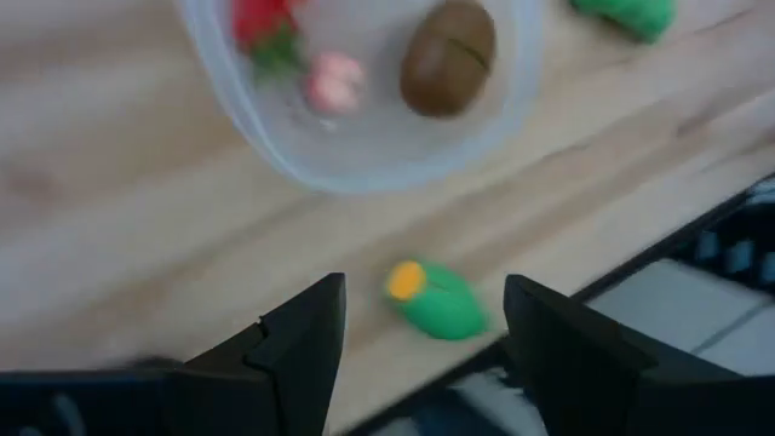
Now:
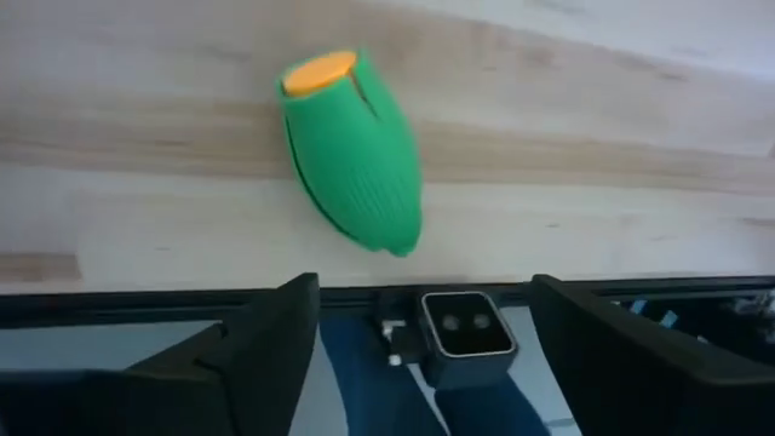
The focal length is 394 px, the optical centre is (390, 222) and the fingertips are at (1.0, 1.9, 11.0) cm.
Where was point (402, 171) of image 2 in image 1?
[463, 301]
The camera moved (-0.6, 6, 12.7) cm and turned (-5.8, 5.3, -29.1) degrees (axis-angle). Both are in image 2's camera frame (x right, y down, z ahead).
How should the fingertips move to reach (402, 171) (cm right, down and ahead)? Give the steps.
In image 1: (463, 301)
Lens distortion: small
Without the rotation = (463, 301) rotated by (5.8, -5.3, 29.1) degrees = (390, 277)
Disparity in y = 277 − 171 = 106 px
Pixels from centre = 277 − 222 = 55 px
Depth = (focal length × move down − pixels from centre × move ahead) / disparity = (394 × 6 − 55 × 12.7) / 106 = (2364 − 698.5) / 106 = 1665.5 / 106 = 15.7 cm
Right of the camera = (x − centre x) × depth / focal length = (402 − 390) × 15.7 / 394 = 0.5 cm
Down from the camera = (y − centre y) × depth / focal length = (171 − 222) × 15.7 / 394 = -2.0 cm
From the fingertips = (right, down, depth) − fingertips = (0.5, -2.0, 15.7) − (1.0, 1.9, 11.0) = (-0.5, -3.9, 4.7) cm
If I closed now, would that point be between the fingertips? no
